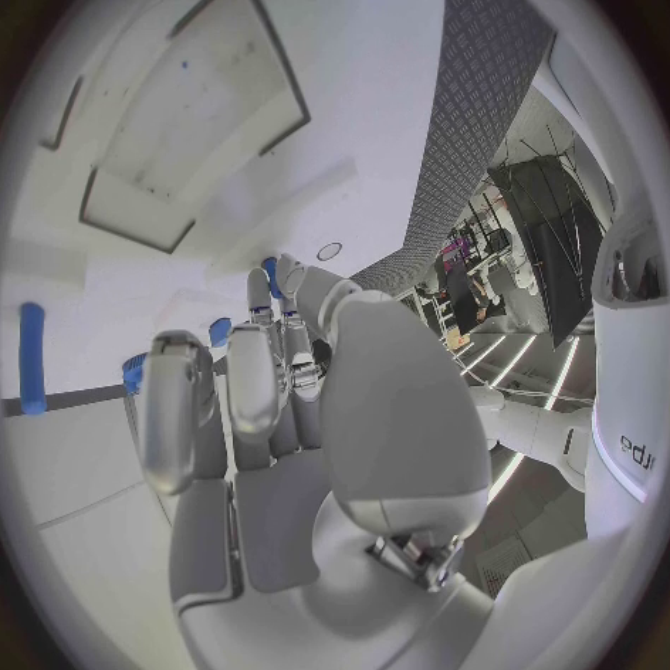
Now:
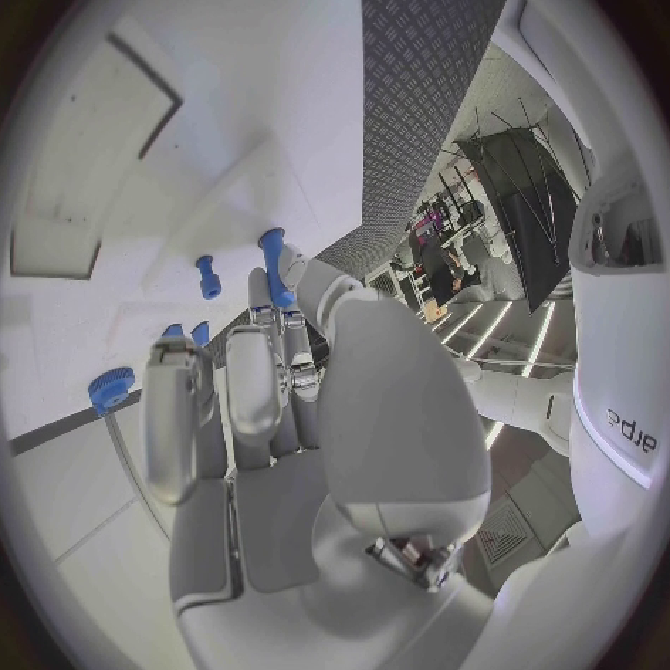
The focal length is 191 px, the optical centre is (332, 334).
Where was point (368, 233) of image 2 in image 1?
[403, 257]
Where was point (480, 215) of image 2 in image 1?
[507, 243]
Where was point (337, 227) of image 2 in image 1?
[381, 249]
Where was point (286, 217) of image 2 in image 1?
[344, 235]
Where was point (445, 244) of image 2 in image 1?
[470, 272]
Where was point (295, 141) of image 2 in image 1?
[367, 170]
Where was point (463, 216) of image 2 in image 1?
[490, 244]
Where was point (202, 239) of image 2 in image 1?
[273, 242]
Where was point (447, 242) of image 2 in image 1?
[473, 269]
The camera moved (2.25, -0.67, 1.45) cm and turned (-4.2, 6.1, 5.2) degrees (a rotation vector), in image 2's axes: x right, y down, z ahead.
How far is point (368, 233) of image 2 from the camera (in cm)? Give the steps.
In image 1: (403, 257)
Lens distortion: too large to triangulate
Depth by eye ≈ 27.8 cm
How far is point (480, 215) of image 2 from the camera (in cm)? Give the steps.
In image 1: (507, 243)
Lens distortion: too large to triangulate
Depth by eye ≈ 182.7 cm
